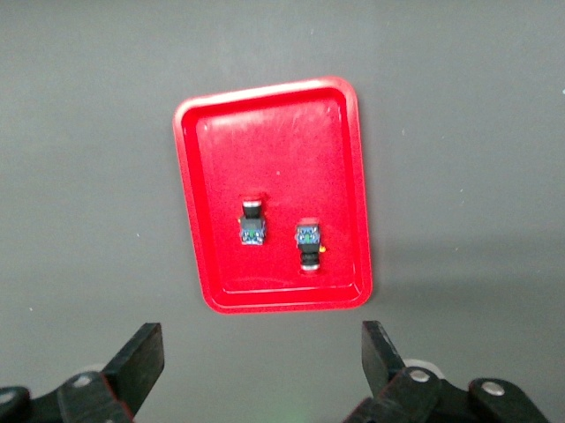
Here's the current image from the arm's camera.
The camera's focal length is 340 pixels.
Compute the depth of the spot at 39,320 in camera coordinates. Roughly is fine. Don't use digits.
sixty-three centimetres
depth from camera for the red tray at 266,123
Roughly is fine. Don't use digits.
fifty centimetres
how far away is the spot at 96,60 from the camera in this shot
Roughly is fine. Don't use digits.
fifty-two centimetres
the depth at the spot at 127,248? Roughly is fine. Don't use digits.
fifty-seven centimetres
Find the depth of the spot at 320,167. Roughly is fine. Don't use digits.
fifty centimetres
